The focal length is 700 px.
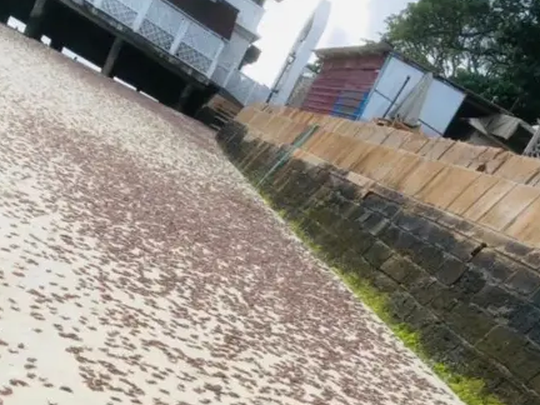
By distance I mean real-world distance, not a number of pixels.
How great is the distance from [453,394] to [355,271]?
2.52 m

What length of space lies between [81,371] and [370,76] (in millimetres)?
20634

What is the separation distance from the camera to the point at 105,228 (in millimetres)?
5282

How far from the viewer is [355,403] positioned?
4.17 meters

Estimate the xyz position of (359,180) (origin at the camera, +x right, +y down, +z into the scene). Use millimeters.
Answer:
(1159, -284, 9089)

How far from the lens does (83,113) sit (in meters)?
10.7

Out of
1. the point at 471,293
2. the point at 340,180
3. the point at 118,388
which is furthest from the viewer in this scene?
the point at 340,180

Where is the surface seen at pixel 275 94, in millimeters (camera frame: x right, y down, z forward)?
(210, -4058, 26256)

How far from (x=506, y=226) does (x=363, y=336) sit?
1638mm

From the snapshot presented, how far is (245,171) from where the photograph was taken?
13.7 metres

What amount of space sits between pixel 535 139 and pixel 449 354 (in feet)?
26.5

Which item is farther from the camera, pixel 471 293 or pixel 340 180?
pixel 340 180

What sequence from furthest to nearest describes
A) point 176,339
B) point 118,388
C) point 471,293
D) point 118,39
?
point 118,39, point 471,293, point 176,339, point 118,388

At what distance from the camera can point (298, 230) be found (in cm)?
924

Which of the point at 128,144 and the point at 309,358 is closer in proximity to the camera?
the point at 309,358

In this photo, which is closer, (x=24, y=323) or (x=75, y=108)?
(x=24, y=323)

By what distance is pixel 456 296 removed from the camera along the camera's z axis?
5873mm

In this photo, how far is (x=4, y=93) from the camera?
346 inches

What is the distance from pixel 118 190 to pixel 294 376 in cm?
322

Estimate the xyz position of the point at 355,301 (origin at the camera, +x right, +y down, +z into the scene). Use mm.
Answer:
(817, 949, 6686)

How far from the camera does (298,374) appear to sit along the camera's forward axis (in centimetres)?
422

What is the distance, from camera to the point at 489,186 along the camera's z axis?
6.77m

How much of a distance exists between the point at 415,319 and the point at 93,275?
3043mm
